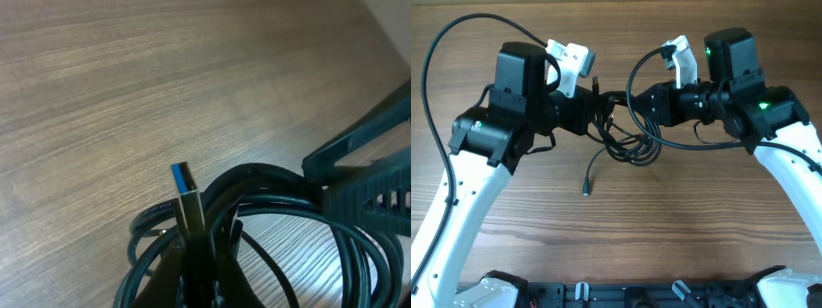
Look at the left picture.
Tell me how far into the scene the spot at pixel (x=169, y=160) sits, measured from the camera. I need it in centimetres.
It's 39.5 cm away.
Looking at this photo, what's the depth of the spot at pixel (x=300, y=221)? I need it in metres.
It's about 0.444 m away.
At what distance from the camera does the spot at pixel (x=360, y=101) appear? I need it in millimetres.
I'd say 608 mm.
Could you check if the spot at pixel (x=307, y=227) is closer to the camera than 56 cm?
yes
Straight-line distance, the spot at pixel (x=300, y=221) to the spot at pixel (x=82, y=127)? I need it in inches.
They're about 14.0 in apart.
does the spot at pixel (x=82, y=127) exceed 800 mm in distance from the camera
no
